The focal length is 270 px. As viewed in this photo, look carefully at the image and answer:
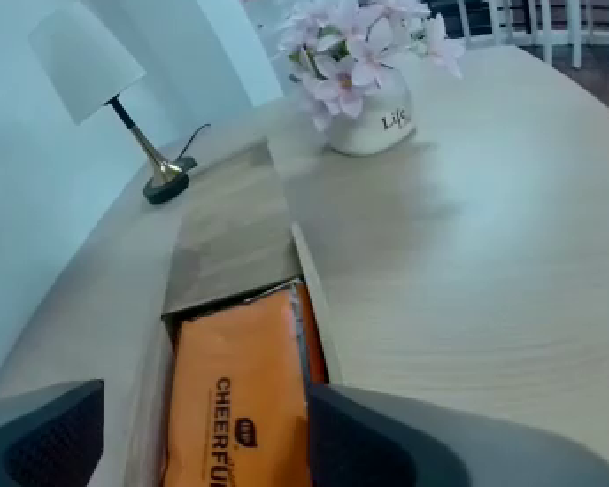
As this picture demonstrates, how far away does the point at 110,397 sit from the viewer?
7.93 inches

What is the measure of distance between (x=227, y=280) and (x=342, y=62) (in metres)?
0.24

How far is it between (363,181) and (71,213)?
2.033ft

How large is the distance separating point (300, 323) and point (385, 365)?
0.289 ft

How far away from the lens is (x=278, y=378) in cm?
11.7

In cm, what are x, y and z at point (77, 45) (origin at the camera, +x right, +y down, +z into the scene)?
(-31.3, -32.2, 25.7)

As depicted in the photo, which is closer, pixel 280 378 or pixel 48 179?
pixel 280 378

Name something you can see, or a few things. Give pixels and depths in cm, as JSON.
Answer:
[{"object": "orange tissue pack", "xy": [229, 456], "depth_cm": 9.3}]

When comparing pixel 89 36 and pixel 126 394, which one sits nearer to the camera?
pixel 126 394

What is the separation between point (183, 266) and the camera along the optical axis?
19.7 centimetres

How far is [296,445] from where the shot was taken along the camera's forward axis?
0.313ft

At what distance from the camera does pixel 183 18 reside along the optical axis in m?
0.70

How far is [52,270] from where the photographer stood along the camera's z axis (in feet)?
1.33

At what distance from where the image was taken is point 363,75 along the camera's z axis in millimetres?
240

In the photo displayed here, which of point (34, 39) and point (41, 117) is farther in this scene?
point (41, 117)

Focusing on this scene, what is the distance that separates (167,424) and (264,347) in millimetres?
70

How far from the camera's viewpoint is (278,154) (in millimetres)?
436

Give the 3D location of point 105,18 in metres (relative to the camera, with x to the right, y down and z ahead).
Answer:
(-0.573, -0.776, 0.569)
